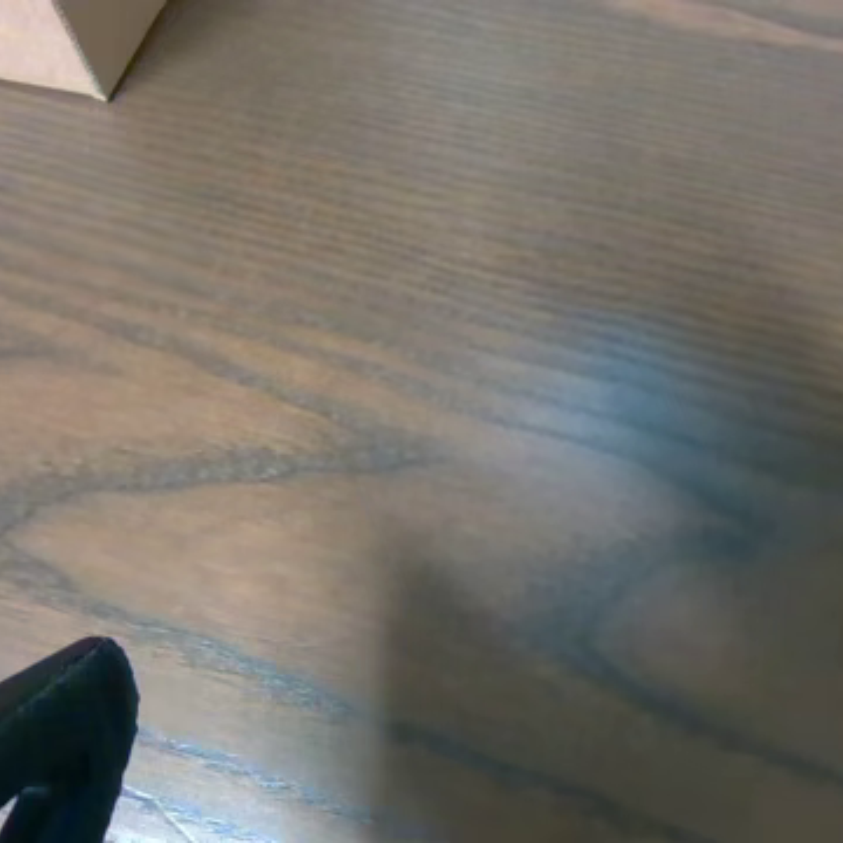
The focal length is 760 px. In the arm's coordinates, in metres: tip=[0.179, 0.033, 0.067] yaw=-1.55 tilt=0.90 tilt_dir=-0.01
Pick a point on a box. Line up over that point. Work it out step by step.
Box: at (12, 36)
Spot straight below the gripper: (477, 741)
Error right in the image ~ -0.140 m
Error up in the image ~ 0.185 m
Image right, in the arm's axes = (cos(yaw), sin(yaw)) = (cos(-1.55), sin(-1.55)) = (0.021, -1.000)
Image up, in the arm's axes = (-sin(yaw), cos(yaw)) = (1.000, 0.021)
Move = error right * image right + error up * image up = -0.140 * (0.021, -1.000) + 0.185 * (1.000, 0.021) = (0.182, 0.144) m
Target = tip + move = (0.179, 0.033) + (0.182, 0.144) = (0.361, 0.177) m
Length of the move = sqrt(0.182**2 + 0.144**2) = 0.232 m
Already lined up (within 0.02 m)? 0.232 >= 0.02, so no
